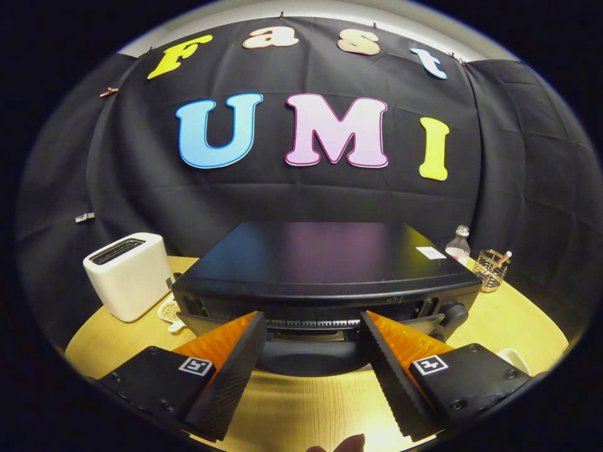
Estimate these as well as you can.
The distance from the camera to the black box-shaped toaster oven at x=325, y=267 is 8.9 inches.
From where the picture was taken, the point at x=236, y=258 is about 9.8 inches away.
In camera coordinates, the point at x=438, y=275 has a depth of 7.4 inches.
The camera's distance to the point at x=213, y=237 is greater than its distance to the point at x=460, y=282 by 21.7 inches.
